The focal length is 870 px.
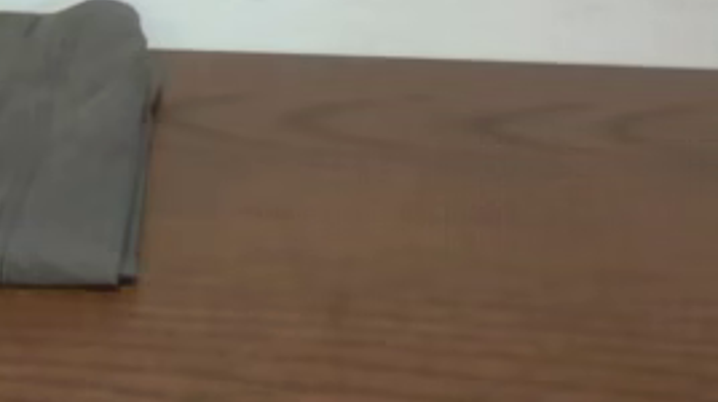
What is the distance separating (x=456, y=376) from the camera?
0.354 m

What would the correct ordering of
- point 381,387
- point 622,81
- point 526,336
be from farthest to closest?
point 622,81 → point 526,336 → point 381,387

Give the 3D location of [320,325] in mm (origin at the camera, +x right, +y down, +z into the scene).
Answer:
(-17, 52, 370)

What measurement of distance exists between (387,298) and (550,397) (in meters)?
0.082

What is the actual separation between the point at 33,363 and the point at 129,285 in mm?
58

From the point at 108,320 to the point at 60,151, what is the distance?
3.78 inches

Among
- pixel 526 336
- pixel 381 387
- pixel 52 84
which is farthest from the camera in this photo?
pixel 52 84

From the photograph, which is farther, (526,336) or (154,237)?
(154,237)

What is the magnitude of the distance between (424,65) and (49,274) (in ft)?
1.085

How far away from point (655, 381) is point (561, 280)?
6.9 cm

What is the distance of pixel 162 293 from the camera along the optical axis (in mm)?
377

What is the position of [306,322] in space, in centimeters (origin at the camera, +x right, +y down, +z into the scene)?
(-2.3, 5.1, 37.1)

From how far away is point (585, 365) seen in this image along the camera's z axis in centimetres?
36.8

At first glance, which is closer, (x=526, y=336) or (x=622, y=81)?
(x=526, y=336)

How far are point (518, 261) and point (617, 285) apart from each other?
0.153 ft

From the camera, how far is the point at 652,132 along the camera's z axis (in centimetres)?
55.7

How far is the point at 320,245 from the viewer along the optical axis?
1.372 feet

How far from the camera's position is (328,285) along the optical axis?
39.3cm

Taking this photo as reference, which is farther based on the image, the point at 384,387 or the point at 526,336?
the point at 526,336

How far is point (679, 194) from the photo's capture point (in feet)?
1.625

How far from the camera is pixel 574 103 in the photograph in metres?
0.584

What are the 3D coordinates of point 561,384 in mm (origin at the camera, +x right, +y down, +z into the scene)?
(80, 74, 357)

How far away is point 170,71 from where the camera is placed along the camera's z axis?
0.561 m
